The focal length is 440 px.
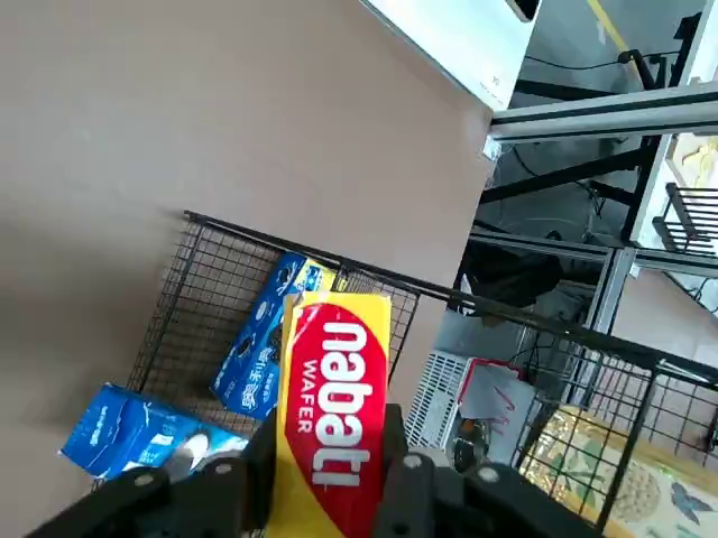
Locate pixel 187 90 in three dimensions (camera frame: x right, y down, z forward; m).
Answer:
(-0.165, -0.173, 0.412)

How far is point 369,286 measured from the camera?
59.2 centimetres

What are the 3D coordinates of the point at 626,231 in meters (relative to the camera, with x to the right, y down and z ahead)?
(0.722, -0.108, 1.171)

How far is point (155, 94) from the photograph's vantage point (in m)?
0.397

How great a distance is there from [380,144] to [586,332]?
1.373 ft

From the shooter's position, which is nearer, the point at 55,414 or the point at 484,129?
the point at 55,414

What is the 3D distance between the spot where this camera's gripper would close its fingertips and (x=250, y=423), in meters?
0.401

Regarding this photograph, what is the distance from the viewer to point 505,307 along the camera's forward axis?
0.220 meters

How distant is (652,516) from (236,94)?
457 millimetres

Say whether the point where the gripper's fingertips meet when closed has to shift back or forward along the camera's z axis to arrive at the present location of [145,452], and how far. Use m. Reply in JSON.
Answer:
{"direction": "forward", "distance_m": 0.172}

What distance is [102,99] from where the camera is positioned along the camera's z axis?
1.226 feet

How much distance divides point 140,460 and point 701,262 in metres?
1.175

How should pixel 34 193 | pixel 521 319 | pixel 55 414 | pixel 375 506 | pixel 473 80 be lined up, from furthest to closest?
pixel 473 80 → pixel 55 414 → pixel 34 193 → pixel 521 319 → pixel 375 506

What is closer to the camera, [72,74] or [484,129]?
[72,74]

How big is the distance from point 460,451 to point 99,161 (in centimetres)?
155.5

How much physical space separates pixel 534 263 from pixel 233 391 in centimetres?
123.3

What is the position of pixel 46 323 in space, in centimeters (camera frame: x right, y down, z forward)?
(-27.7, 4.6, 37.9)

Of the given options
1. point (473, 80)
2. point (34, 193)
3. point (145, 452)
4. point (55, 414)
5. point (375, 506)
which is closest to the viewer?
point (375, 506)

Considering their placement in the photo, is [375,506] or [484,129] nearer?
[375,506]

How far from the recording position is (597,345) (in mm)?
192

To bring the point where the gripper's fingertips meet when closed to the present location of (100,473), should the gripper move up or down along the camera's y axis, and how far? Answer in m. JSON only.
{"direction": "down", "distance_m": 0.092}

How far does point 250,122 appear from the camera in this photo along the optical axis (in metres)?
0.454

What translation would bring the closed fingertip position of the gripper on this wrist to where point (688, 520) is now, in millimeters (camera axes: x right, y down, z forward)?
(137, 43, 14)

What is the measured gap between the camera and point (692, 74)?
1152mm

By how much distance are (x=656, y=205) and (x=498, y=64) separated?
78.7 centimetres

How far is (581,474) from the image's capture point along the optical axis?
0.622 feet

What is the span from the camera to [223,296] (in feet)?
1.542
